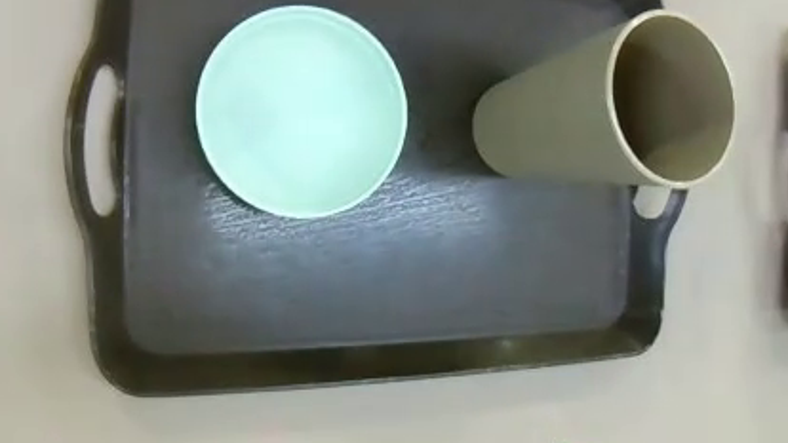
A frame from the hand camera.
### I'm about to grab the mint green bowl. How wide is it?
116 mm

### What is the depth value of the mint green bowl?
400 mm

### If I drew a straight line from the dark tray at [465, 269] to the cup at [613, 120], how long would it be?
182 mm

